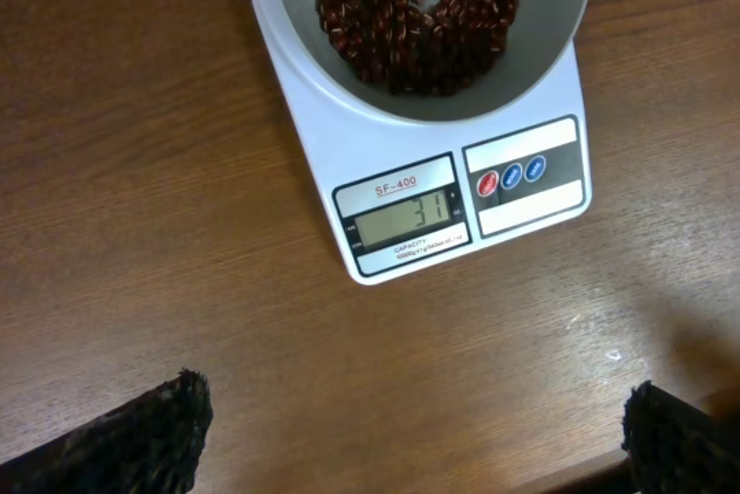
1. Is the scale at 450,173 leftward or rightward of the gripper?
right
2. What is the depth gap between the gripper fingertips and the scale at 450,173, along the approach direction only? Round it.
0.17 m
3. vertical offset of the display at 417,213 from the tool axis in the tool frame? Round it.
down by 0.02 m
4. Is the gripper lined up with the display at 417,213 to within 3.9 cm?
yes
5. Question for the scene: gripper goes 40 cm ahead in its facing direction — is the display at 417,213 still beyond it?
no
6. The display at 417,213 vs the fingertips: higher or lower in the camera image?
higher
